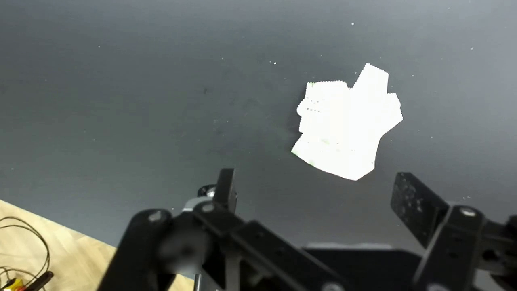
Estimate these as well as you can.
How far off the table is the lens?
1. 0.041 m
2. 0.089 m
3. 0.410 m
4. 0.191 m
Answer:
3
